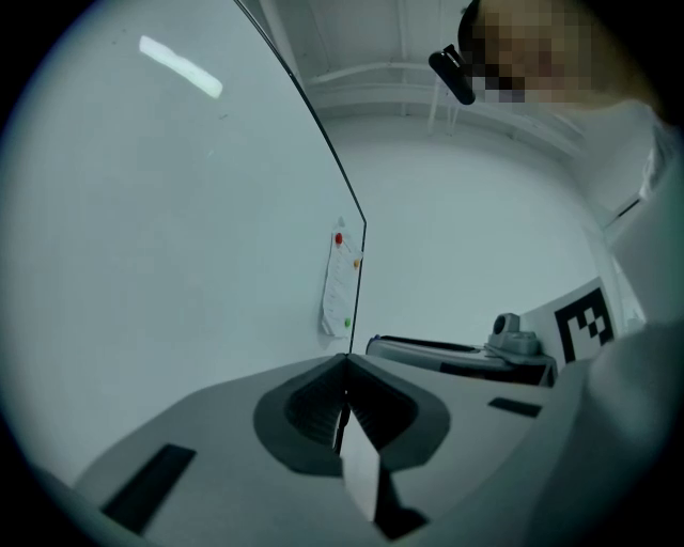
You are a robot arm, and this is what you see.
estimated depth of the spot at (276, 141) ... 20 cm
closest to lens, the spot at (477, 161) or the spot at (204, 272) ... the spot at (204, 272)
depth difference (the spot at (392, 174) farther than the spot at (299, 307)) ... 74 cm
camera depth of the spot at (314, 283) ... 32 cm
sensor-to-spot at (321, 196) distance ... 33 cm
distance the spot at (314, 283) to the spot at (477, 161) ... 163 cm
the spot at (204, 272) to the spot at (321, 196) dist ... 28 cm
